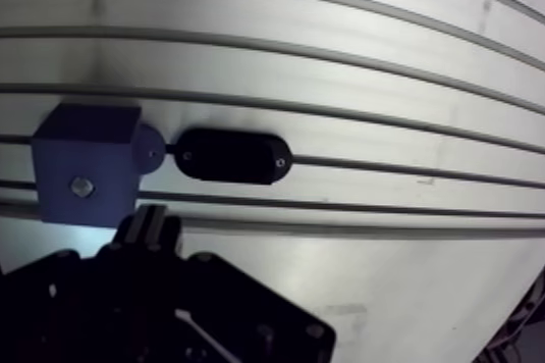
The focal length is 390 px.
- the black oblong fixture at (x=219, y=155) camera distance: 13 inches
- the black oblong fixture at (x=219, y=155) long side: 4 inches
